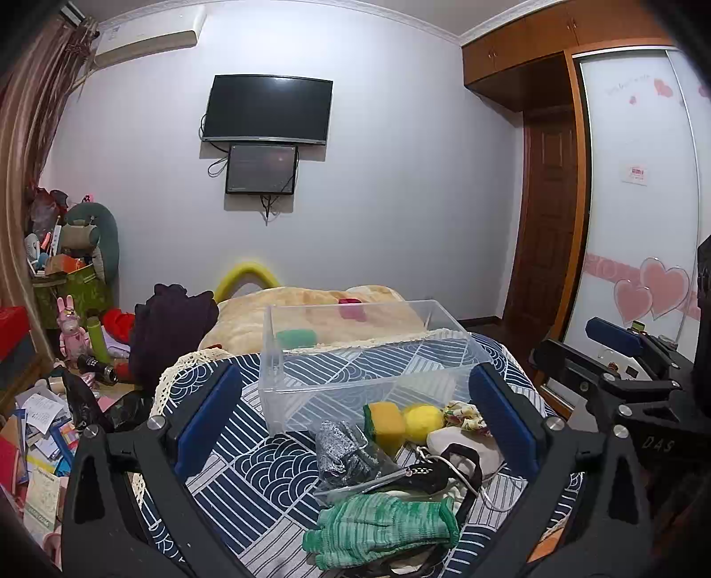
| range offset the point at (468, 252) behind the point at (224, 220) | 0.63 metres. |
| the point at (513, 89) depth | 1.43 metres. |
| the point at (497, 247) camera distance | 2.15 metres. |
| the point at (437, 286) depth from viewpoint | 2.05 metres. |
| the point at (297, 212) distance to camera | 1.56 metres. |
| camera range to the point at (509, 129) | 1.86 metres. |
